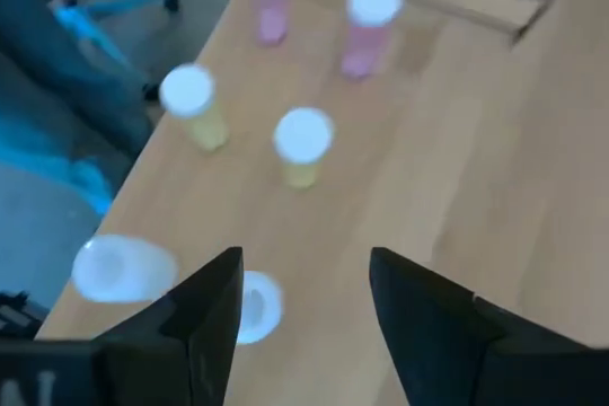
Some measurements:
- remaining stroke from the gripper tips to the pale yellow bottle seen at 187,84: 4 inches
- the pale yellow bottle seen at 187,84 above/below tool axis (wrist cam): 2 inches up
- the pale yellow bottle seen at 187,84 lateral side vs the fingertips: left
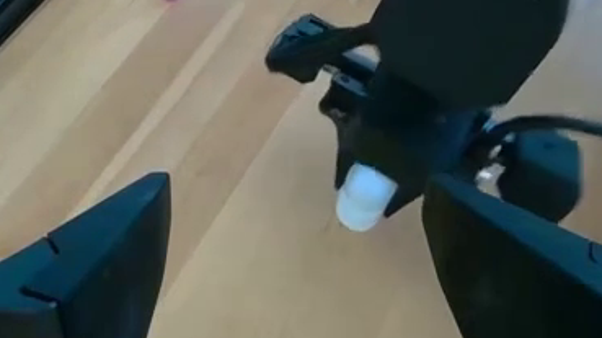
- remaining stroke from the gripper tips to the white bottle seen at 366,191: 8 inches
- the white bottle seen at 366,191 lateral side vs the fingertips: right
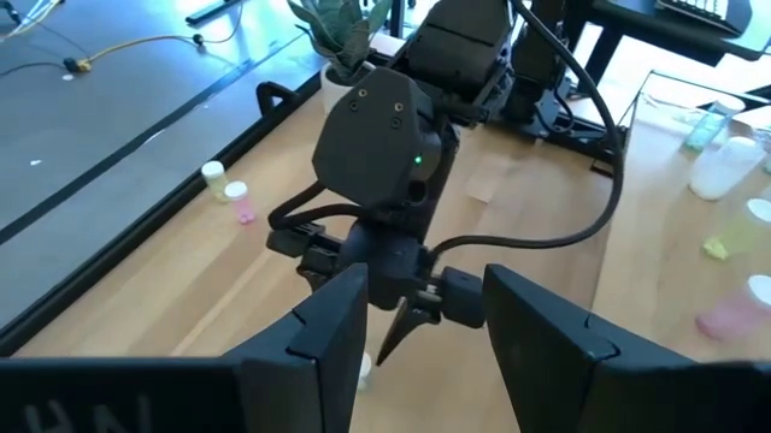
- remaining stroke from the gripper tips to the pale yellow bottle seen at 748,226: 8 inches
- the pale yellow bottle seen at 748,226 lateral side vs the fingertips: right
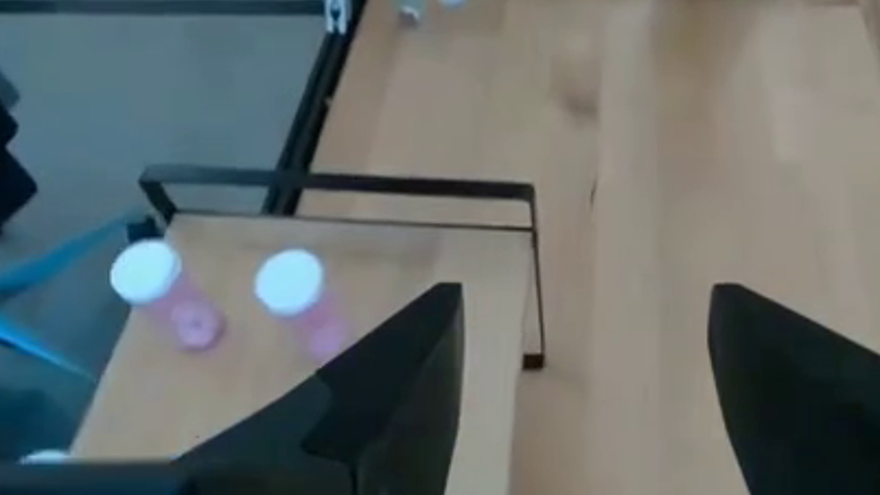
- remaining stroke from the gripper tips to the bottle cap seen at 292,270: 6 inches
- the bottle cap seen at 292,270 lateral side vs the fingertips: left
